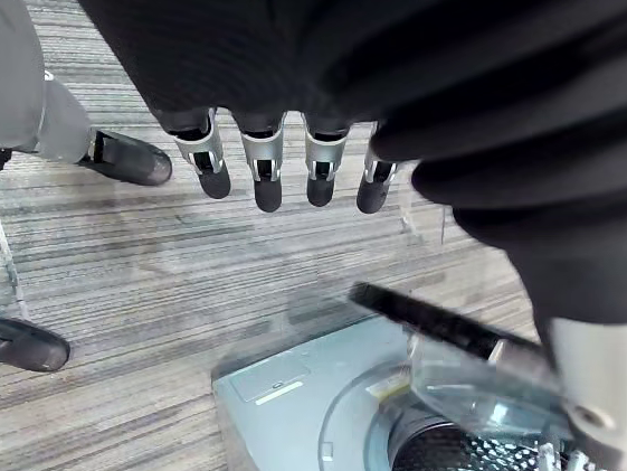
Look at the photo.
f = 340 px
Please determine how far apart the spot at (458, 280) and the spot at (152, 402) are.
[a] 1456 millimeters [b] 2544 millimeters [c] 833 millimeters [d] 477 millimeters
c
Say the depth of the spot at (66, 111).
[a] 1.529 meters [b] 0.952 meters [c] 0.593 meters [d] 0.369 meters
d
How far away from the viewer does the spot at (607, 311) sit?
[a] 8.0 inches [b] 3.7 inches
b
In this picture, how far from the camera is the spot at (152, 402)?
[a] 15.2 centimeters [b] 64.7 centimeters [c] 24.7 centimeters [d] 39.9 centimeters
b
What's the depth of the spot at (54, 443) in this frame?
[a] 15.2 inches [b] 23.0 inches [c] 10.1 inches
b
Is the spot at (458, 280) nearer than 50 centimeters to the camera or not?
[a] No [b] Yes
a
